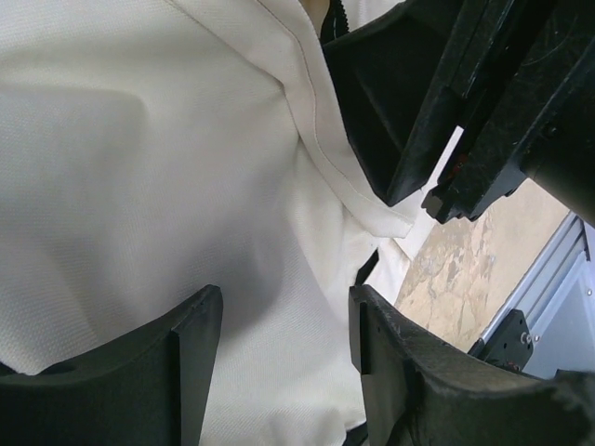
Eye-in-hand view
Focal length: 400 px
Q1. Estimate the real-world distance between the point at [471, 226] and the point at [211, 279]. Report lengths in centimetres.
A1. 32 cm

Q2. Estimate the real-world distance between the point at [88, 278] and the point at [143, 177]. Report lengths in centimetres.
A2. 4 cm

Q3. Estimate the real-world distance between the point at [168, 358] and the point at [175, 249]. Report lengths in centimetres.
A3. 8 cm

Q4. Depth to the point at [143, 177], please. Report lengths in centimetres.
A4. 16 cm

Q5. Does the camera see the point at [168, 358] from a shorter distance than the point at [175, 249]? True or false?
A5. true

